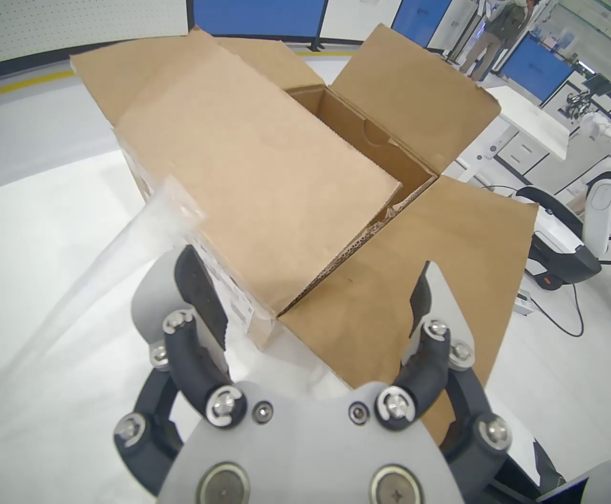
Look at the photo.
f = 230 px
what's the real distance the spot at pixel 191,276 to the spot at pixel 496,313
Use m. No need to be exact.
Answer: 0.19
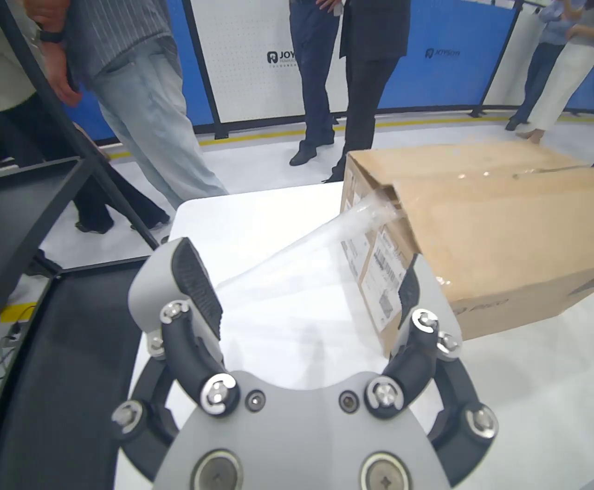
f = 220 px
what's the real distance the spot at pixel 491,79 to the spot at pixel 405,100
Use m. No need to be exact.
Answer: 0.98
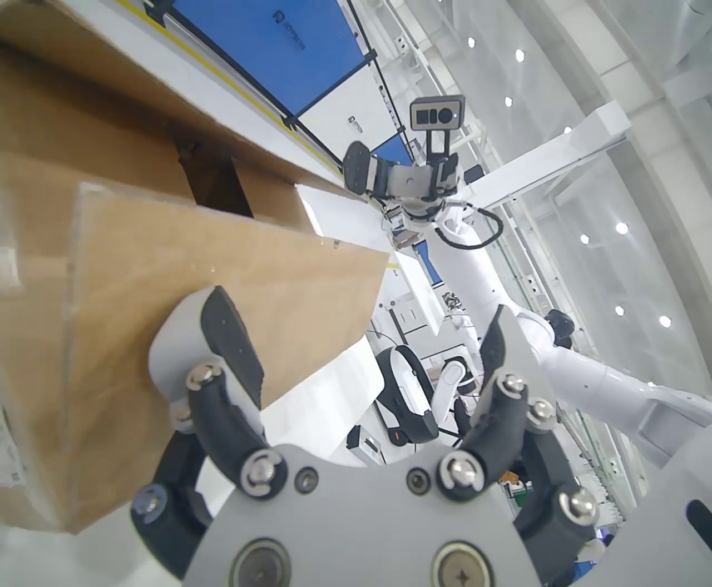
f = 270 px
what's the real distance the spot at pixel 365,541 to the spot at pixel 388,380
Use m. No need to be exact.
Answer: 1.90
